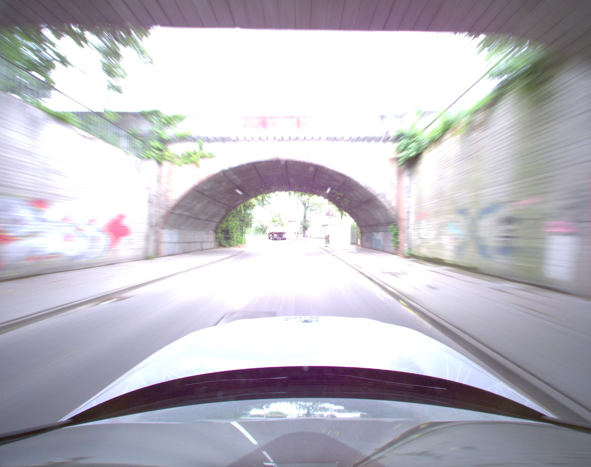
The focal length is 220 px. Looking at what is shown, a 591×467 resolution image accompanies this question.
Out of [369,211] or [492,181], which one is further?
[369,211]

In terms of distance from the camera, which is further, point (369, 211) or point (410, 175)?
point (369, 211)

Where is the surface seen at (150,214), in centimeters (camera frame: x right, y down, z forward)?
(-828, -99, 1227)

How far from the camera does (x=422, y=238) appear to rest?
35.2 feet

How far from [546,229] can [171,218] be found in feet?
52.2

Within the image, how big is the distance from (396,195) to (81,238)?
1468cm

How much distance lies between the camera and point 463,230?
7.94m

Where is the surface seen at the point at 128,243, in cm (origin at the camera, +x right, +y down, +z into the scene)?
(-841, 54, 1088)

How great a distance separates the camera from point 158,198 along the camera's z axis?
1273cm

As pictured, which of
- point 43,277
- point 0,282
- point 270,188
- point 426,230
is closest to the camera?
point 0,282

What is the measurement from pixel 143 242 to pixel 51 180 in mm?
4867

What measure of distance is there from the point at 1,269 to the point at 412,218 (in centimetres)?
1562

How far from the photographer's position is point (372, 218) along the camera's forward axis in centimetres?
1589

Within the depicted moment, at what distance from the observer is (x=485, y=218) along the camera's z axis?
696cm

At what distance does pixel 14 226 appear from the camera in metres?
6.60

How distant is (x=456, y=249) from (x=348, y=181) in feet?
22.5

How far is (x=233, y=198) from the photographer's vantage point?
59.7 ft

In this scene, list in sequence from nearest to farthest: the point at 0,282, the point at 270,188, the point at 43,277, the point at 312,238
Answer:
the point at 0,282 < the point at 43,277 < the point at 270,188 < the point at 312,238

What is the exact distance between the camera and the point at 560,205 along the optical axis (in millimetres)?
4957

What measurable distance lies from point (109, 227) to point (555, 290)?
15.1 metres

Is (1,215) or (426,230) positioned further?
(426,230)

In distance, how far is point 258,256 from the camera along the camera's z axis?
15.4 meters

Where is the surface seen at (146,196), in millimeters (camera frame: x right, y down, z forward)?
(-8520, -1968, 12287)
